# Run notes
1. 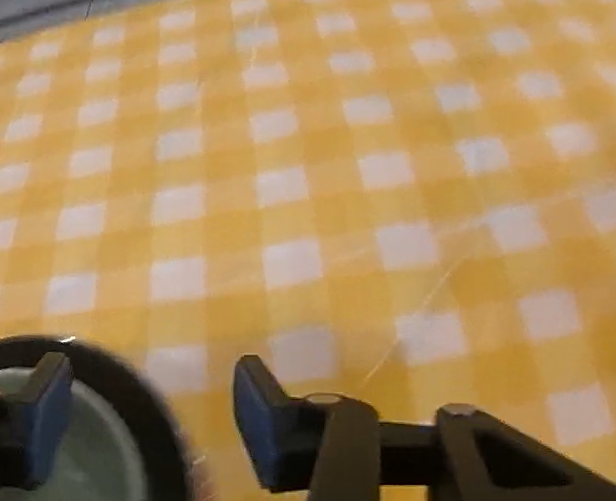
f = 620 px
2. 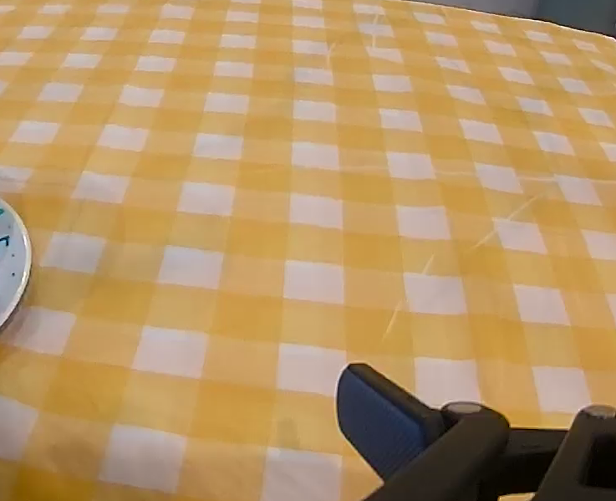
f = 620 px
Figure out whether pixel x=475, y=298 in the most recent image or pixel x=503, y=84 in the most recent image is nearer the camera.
Pixel x=475, y=298 in the most recent image.
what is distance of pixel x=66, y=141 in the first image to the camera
Approximately 0.410 m.
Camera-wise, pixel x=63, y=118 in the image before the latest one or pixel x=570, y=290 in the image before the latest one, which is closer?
Pixel x=570, y=290 in the image before the latest one.
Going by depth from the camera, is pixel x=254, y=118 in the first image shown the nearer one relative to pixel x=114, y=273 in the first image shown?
No.
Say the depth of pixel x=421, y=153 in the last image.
Approximately 0.403 m.
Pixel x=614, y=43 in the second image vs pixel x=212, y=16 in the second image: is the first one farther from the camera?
Yes.
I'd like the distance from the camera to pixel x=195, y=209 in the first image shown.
Approximately 0.358 m.
